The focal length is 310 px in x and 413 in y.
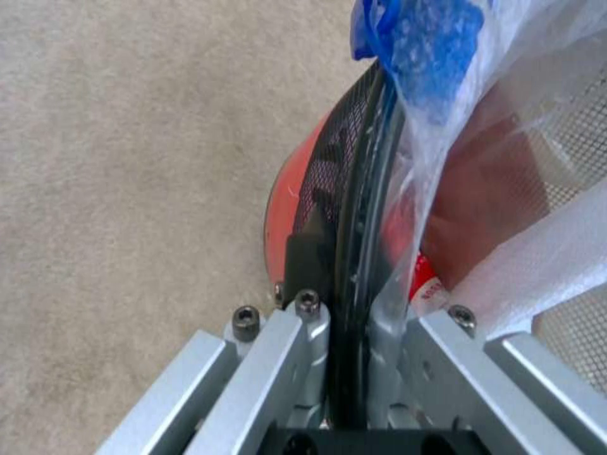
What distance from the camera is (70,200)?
35.0 centimetres

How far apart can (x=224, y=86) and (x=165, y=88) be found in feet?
0.248

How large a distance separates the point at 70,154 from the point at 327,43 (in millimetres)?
373

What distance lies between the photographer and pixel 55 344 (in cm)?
32.6

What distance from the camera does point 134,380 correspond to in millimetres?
342

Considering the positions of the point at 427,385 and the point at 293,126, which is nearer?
the point at 427,385

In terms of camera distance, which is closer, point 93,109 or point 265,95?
point 93,109

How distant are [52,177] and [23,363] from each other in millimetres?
152

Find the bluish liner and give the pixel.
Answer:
(437, 95)

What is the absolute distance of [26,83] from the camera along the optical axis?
0.359 meters

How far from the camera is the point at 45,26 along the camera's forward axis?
1.234ft

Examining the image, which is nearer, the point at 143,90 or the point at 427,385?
the point at 427,385

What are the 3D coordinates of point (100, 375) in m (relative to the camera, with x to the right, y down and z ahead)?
(-0.220, 0.121, 0.333)

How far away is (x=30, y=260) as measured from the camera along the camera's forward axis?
33.1 cm

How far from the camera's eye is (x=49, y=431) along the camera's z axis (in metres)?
0.314

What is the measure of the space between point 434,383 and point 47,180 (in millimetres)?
426

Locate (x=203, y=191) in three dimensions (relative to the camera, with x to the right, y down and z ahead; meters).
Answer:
(-0.127, -0.035, 0.394)

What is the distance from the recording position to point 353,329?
3.86 inches
